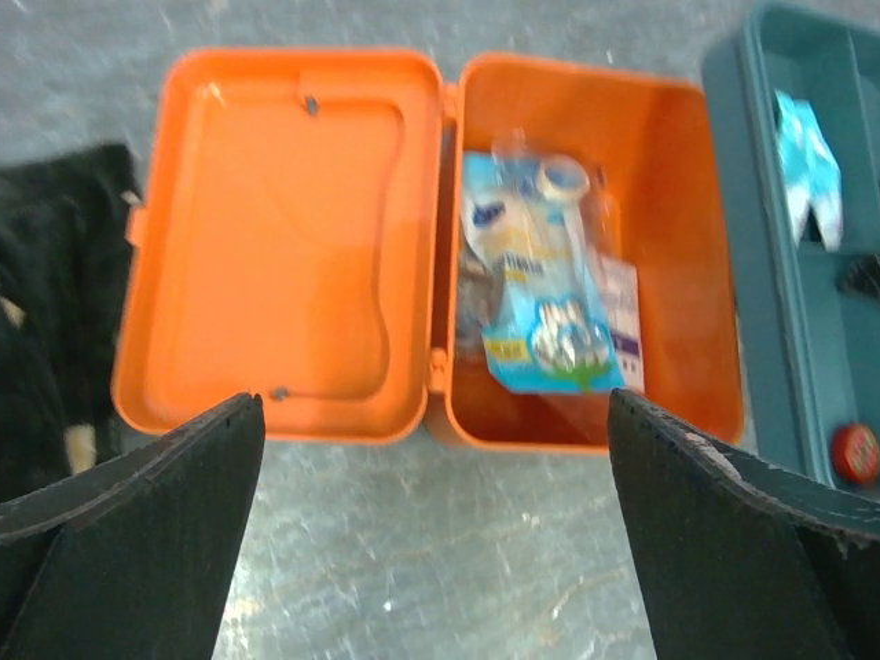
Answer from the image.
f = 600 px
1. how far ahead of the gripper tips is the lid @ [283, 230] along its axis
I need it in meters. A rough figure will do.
0.18 m
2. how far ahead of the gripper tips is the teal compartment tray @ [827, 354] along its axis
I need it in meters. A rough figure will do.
0.08 m
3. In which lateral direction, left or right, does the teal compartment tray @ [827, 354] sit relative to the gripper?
right
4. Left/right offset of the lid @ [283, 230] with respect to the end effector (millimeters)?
86 mm left
